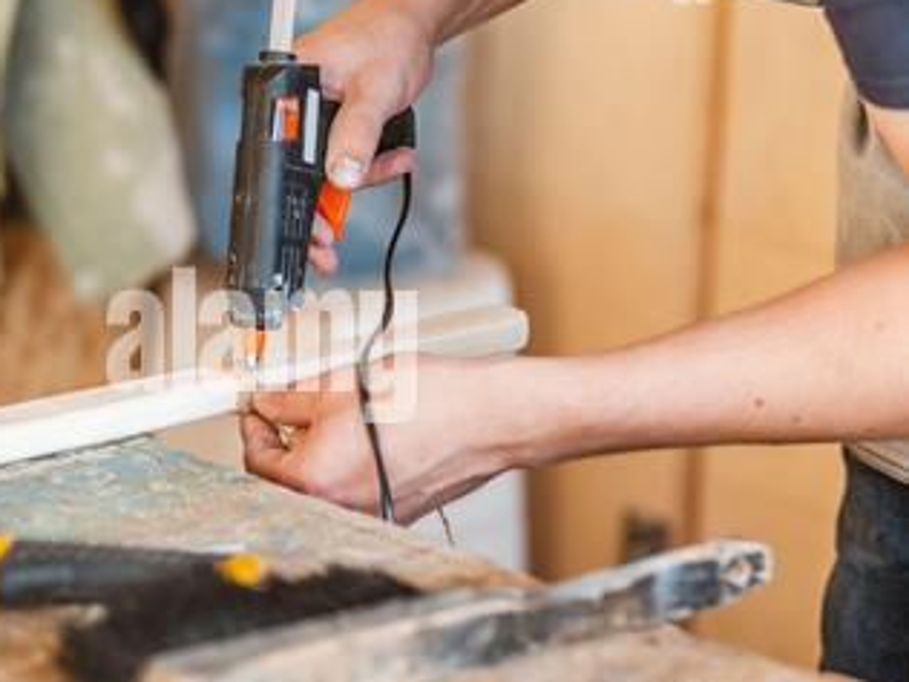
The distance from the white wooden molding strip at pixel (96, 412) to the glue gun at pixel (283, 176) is 0.14 meters.
